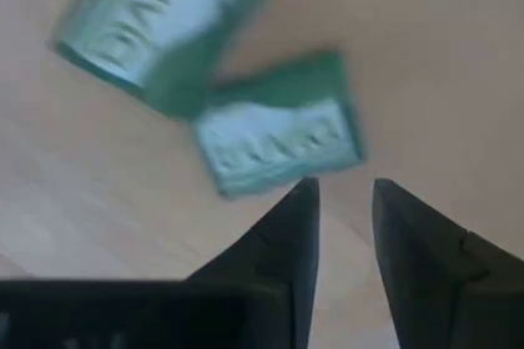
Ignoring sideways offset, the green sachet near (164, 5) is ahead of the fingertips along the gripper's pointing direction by 0.019 m.
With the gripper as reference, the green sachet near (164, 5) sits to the left.
